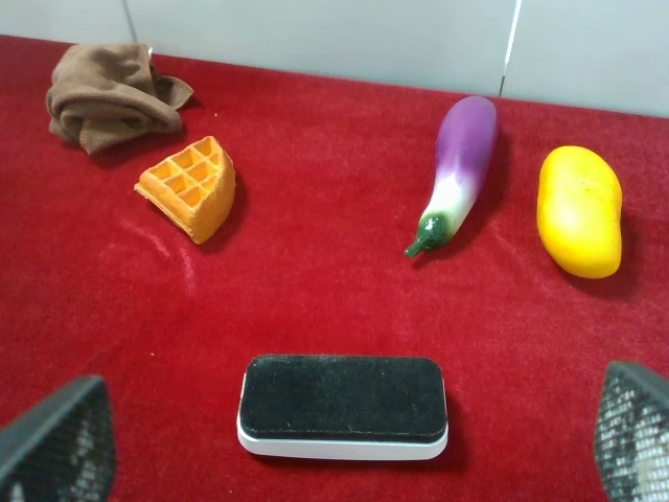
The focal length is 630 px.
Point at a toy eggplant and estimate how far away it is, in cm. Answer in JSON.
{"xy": [467, 131], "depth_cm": 54.1}
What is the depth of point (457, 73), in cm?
68.5
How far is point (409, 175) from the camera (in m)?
0.57
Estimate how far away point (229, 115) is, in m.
0.64
